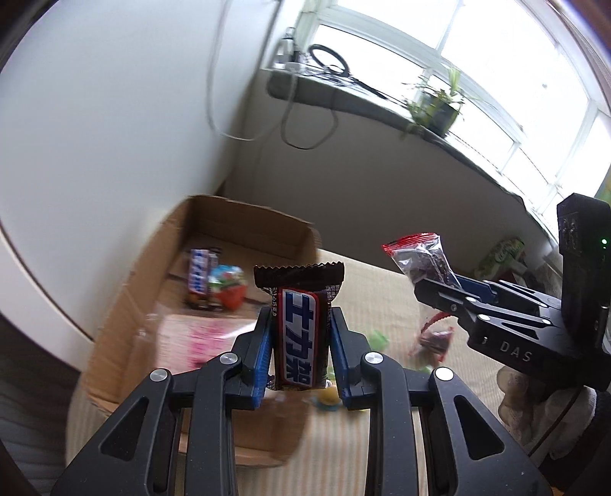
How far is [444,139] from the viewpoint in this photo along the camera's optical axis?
56.1cm

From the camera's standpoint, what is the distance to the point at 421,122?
0.48 meters

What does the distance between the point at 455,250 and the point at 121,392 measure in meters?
1.05

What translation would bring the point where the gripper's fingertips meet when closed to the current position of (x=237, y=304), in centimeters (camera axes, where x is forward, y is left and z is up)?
(11.6, 7.0, -1.9)

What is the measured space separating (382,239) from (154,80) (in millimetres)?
797

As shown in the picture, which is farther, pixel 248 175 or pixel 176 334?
pixel 248 175

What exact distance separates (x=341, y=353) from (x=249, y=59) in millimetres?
576

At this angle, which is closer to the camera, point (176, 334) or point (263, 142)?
point (176, 334)

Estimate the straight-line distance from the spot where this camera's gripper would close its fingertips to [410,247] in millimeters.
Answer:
110

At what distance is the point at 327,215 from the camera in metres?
0.76

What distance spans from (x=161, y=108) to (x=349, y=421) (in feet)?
1.34

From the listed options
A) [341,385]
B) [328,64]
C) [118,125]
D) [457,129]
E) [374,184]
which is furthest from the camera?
[457,129]

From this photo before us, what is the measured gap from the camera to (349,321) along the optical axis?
285 mm

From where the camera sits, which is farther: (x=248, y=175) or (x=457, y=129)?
(x=457, y=129)

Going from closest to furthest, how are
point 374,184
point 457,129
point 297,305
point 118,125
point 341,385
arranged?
point 341,385
point 297,305
point 118,125
point 374,184
point 457,129

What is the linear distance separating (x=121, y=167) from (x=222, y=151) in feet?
1.17

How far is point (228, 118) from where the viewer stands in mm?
437

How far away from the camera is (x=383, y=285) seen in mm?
343

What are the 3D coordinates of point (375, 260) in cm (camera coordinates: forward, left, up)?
(88.4, -29.0, -2.1)

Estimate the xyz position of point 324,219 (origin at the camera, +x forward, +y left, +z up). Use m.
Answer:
(0.770, -0.076, 0.116)

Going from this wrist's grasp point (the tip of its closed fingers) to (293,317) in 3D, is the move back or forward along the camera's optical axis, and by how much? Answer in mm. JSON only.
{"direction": "back", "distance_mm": 29}

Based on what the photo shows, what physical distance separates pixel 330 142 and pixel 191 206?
45.8 centimetres

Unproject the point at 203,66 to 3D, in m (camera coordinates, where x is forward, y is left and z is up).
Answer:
(0.234, 0.141, 0.271)

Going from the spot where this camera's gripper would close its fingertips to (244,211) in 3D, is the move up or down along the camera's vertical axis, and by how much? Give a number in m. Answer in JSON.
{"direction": "up", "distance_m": 0.089}

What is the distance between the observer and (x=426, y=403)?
6.0 centimetres

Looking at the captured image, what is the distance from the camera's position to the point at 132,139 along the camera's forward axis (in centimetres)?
17.4

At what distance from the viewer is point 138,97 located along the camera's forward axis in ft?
0.49
